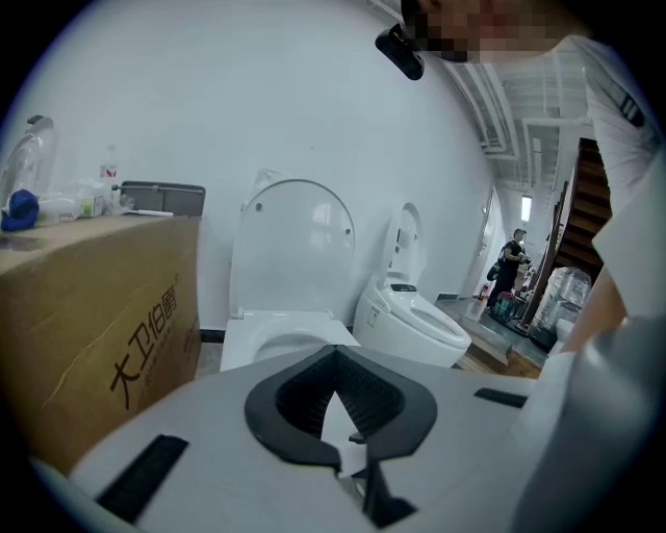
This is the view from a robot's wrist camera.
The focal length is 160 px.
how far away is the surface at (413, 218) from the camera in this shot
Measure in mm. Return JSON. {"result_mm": 963}
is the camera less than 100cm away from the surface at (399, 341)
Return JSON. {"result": true}
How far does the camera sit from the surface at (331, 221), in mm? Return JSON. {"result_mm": 465}
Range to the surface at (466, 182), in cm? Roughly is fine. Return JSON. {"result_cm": 131}
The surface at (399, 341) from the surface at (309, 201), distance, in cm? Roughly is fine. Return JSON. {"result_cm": 70}
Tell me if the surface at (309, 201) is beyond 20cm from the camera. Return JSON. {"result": true}
